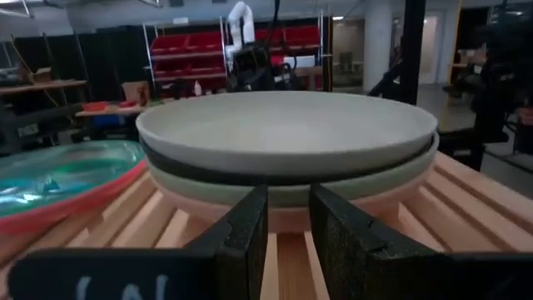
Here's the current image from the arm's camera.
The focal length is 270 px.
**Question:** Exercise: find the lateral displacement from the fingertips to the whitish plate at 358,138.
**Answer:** right: 6.3 cm

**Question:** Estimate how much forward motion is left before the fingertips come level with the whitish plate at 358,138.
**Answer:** approximately 11.6 cm

